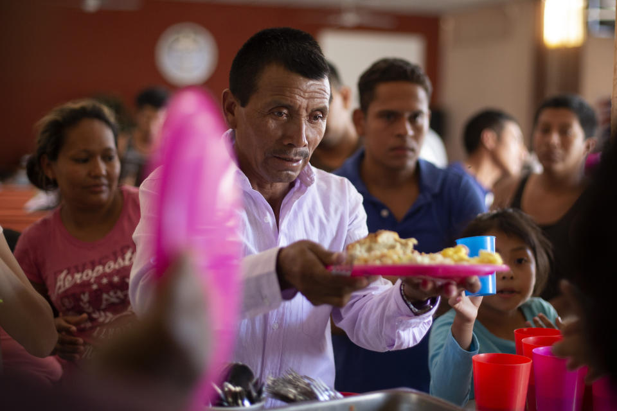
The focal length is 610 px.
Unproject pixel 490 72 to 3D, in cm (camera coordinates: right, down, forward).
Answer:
(287, -209, 966)

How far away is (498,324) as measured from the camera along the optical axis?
1789 mm

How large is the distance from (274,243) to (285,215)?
0.08 meters

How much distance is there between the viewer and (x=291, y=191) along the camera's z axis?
1562mm

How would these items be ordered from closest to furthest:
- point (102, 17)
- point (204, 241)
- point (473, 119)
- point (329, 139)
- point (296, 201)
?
point (204, 241), point (296, 201), point (329, 139), point (473, 119), point (102, 17)

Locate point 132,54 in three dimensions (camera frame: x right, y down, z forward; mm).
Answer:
(-2642, -2267, 9180)

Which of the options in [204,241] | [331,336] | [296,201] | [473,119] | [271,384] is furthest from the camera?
[473,119]

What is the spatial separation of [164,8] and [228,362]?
8.91 m

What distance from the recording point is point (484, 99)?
32.0ft

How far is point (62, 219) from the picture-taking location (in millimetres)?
2096

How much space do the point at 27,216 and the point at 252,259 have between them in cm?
209

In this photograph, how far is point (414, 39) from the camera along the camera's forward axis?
10.3 metres

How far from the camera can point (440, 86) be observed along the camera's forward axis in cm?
1062

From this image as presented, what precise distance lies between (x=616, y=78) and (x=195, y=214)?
1.17 meters

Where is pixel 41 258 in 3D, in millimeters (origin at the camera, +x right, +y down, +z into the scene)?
(-869, 173, 1995)

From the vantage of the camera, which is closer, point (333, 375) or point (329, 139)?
point (333, 375)

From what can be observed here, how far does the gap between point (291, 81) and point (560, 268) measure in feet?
4.20

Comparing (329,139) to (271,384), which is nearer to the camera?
(271,384)

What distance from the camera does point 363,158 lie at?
2.41 m

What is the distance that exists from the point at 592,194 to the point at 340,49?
31.4 feet

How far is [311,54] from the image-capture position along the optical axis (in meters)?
1.43

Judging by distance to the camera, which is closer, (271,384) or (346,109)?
(271,384)

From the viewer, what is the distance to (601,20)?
6.42 metres
